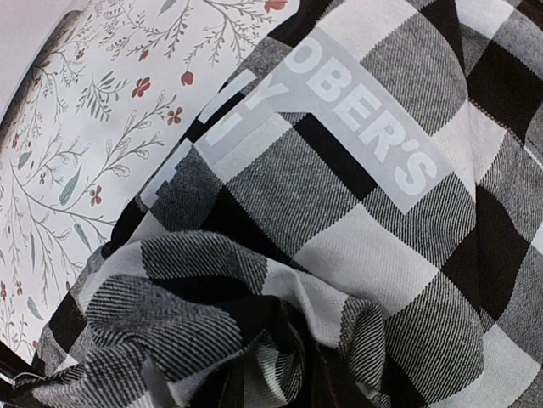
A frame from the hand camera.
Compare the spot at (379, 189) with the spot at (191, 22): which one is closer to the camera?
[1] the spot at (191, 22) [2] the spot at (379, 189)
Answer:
2
